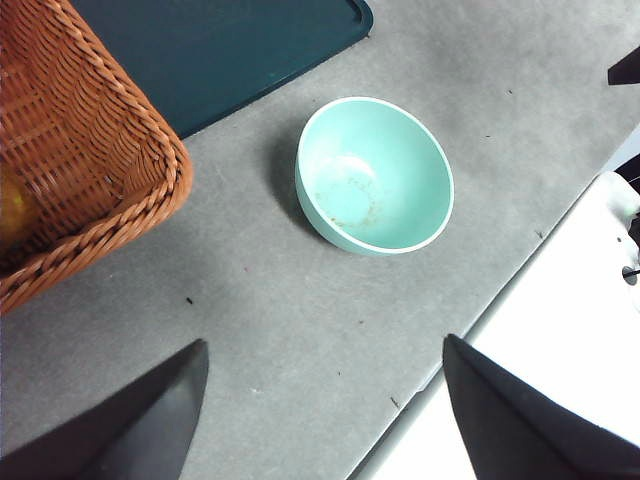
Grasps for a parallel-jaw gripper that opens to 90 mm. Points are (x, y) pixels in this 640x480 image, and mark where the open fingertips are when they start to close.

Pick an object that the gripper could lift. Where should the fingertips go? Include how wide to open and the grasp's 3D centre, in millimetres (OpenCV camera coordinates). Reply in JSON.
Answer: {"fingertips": [[379, 221], [438, 259]], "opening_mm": 55, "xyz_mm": [62, 0, 344]}

